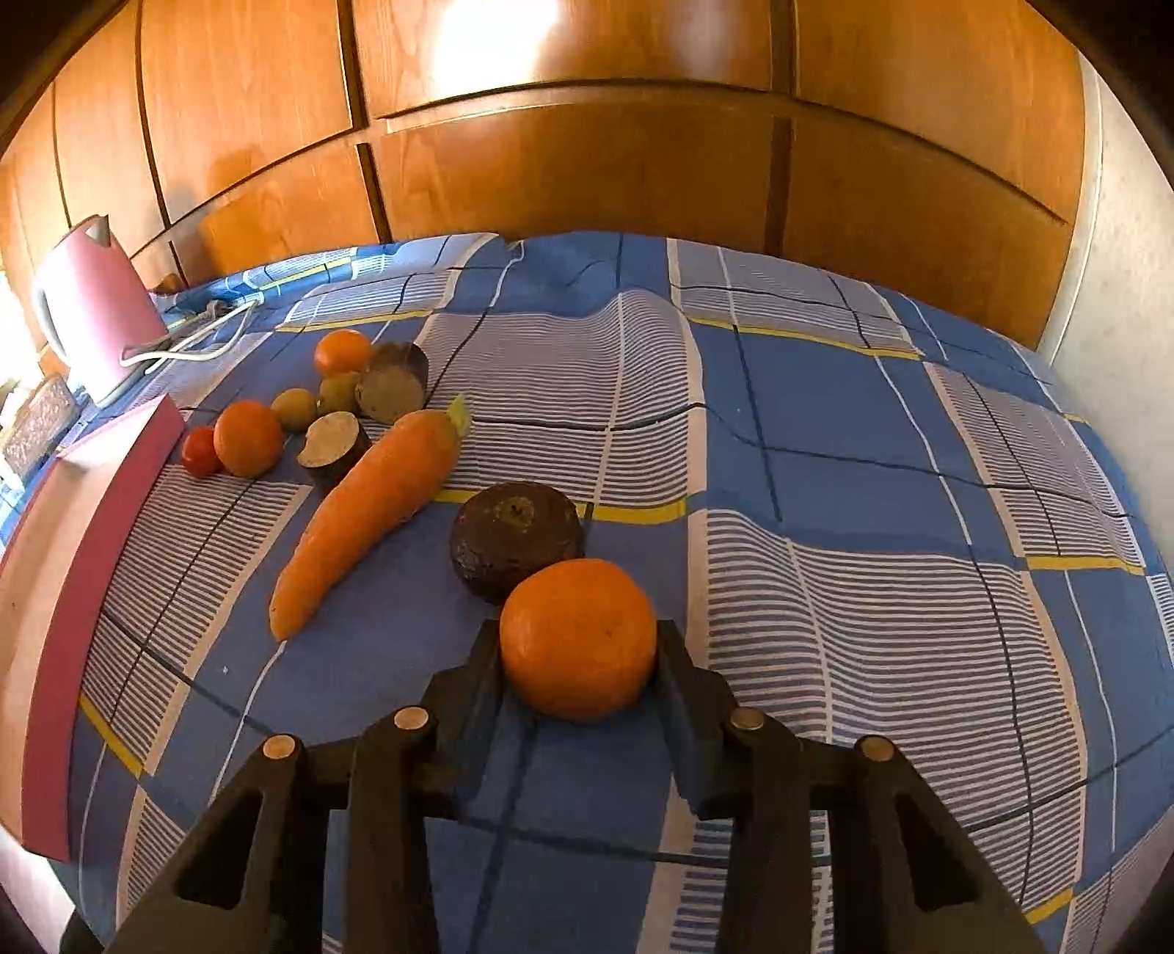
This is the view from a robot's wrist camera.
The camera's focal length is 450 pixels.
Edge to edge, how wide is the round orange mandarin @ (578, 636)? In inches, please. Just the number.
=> 1.5
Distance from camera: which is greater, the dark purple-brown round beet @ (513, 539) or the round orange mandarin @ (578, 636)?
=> dark purple-brown round beet
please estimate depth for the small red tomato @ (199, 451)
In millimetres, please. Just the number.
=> 182
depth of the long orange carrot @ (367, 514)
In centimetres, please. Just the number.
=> 14.5
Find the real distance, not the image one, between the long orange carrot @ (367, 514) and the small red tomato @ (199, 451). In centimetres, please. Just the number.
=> 14.4
